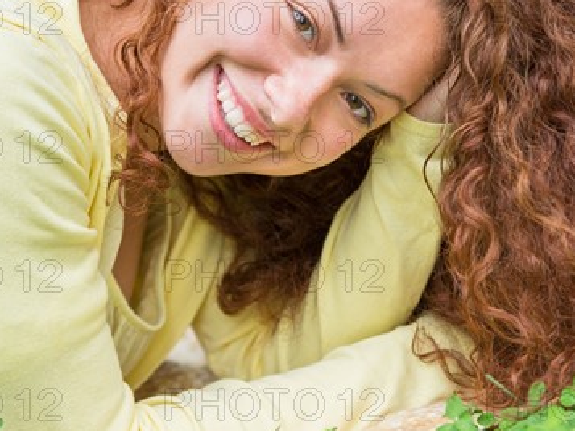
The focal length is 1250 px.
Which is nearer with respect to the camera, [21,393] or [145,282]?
[21,393]

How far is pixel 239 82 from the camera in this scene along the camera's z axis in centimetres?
227

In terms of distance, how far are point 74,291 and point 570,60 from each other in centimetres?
104

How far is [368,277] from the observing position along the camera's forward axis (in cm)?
264

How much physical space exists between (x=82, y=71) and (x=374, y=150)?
65 centimetres

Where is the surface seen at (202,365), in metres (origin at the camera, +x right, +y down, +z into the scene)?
(-0.22, 0.39, 3.21)

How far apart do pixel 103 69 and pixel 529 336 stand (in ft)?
3.20

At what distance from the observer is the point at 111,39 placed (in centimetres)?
243

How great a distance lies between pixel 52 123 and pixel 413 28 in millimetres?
682

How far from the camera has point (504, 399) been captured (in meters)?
2.33

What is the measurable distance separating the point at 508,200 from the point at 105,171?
0.77 metres

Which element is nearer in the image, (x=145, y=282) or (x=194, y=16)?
(x=194, y=16)

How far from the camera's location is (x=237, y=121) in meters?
2.28

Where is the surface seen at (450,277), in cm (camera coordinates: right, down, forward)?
(35, 13, 267)

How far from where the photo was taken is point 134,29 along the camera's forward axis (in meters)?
2.35

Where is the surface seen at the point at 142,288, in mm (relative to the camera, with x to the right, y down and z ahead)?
(-326, 165, 2820)

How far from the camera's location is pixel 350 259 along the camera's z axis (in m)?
2.68

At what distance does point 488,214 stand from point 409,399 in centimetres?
40

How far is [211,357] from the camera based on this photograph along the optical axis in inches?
118

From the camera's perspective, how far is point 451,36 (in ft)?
7.81

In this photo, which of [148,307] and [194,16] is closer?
[194,16]
